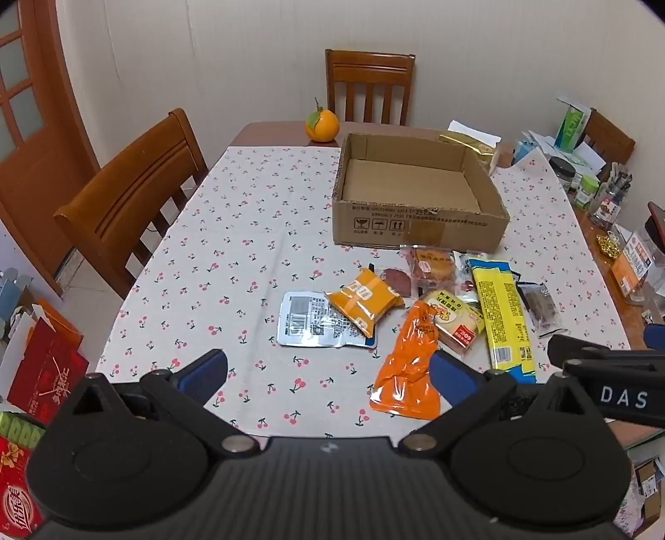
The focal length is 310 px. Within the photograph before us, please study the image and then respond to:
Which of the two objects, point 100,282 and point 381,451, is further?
point 100,282

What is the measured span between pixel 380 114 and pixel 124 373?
140.8 centimetres

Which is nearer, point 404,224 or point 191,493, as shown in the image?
point 191,493

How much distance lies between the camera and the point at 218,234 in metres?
0.47

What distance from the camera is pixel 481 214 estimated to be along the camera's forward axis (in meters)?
0.38

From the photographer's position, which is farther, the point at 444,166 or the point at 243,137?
the point at 243,137

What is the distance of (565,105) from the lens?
106.0cm

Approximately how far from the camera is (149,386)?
0.08 metres

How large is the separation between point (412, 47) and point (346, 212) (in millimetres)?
1196

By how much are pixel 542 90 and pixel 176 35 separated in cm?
183.2

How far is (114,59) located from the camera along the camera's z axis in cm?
107.0

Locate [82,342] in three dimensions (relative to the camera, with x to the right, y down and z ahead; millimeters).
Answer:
(-1252, 320, 1183)

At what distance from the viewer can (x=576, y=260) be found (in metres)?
0.44

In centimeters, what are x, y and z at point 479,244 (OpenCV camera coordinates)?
(22.4, -5.1, 42.3)

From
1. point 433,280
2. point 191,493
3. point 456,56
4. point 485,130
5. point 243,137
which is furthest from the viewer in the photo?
point 485,130

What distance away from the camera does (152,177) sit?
0.54m

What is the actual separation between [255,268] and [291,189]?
0.658ft

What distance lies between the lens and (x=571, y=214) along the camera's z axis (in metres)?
0.49

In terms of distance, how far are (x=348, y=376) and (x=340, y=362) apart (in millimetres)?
19

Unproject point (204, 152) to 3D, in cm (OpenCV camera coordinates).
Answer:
(-71.5, -72.6, 156.6)

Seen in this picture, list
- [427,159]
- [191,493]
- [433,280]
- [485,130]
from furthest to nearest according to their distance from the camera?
[485,130]
[427,159]
[433,280]
[191,493]

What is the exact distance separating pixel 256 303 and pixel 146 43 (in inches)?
64.67

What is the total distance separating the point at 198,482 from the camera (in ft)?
0.15
